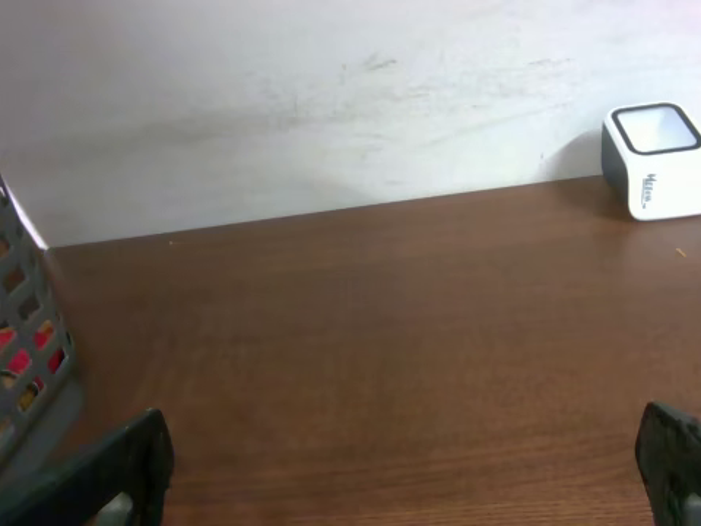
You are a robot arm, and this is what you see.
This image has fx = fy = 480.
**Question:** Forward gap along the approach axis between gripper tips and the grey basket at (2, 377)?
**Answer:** About 165 millimetres along the axis.

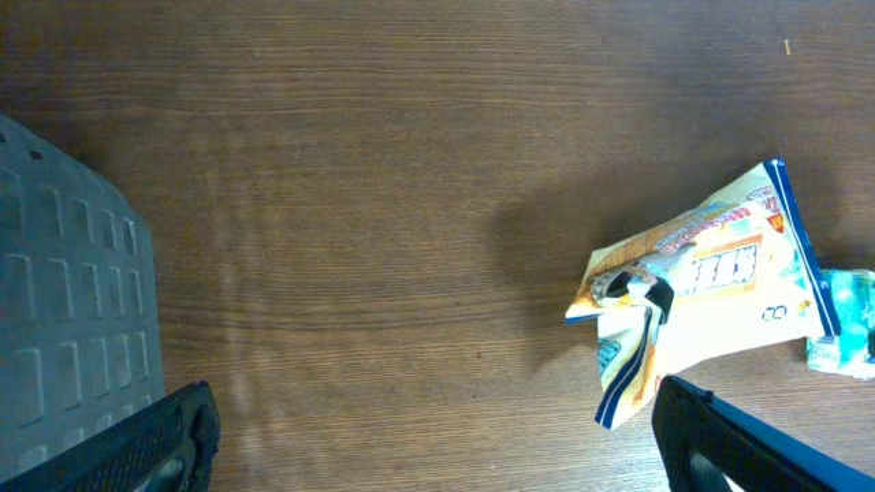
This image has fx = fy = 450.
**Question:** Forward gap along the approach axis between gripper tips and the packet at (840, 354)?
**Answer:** About 186 millimetres along the axis.

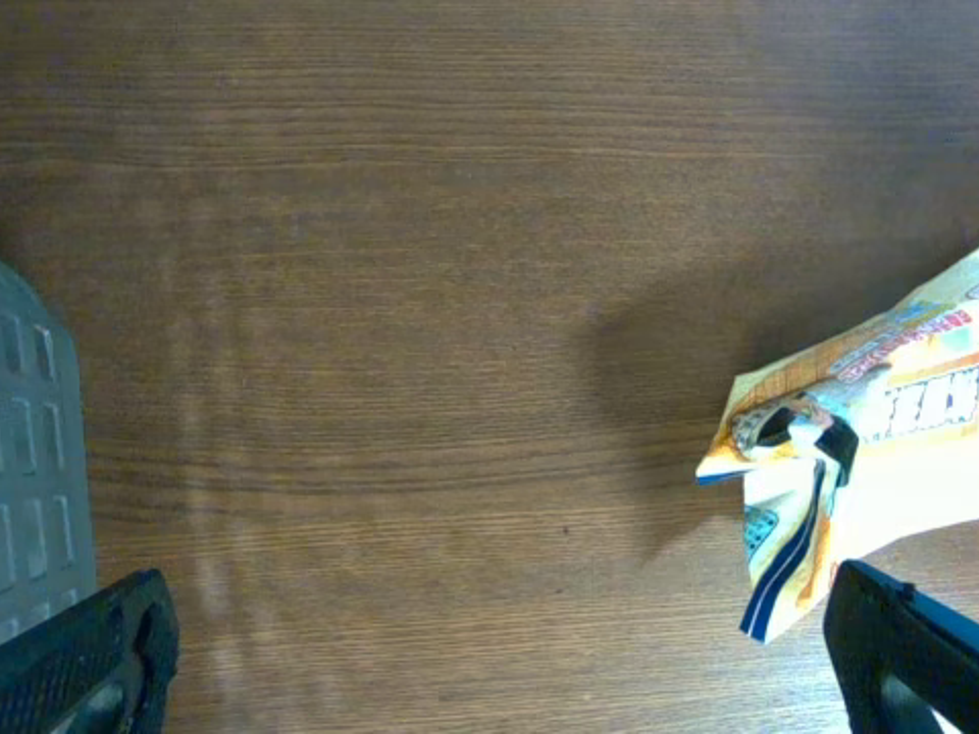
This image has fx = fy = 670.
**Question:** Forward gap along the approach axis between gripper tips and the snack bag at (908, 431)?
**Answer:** About 185 millimetres along the axis.

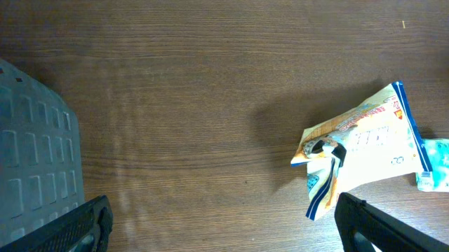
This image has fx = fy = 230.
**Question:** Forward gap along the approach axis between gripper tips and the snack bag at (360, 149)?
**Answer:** About 184 millimetres along the axis.

